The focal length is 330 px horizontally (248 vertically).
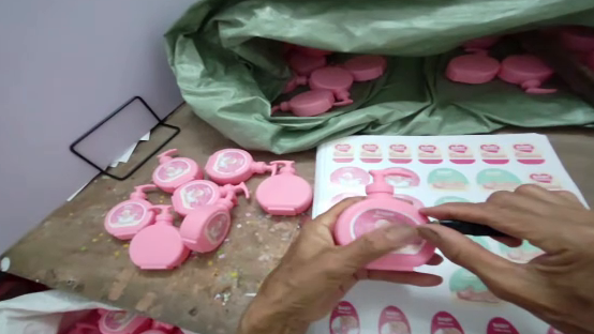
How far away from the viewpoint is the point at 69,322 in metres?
0.451

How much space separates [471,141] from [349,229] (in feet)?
0.892

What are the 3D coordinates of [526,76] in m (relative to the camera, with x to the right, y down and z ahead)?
(0.309, -0.165, 0.500)

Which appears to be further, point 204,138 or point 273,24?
point 204,138

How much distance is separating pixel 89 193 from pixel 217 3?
1.311 ft

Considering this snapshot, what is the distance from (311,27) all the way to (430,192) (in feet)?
0.917

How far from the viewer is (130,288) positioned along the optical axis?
361 millimetres

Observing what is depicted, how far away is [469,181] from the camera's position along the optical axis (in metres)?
0.392

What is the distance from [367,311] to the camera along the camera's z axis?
12.02 inches

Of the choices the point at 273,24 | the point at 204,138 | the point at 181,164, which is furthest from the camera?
the point at 204,138

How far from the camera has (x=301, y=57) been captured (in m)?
0.583

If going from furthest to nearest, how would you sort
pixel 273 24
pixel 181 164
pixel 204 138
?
pixel 204 138 > pixel 181 164 > pixel 273 24

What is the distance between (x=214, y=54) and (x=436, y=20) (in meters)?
0.292

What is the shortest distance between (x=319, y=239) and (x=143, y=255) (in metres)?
0.228

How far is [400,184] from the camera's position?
15.58 inches

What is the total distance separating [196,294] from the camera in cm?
34.9

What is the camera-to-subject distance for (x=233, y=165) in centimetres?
43.1

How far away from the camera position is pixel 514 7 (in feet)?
1.159

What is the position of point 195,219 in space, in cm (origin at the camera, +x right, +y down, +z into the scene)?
(-10.9, 7.4, 34.4)

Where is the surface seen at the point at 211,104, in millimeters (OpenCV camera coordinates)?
(-117, -113, 435)

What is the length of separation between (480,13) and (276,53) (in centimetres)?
26.5

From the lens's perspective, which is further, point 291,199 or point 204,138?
point 204,138
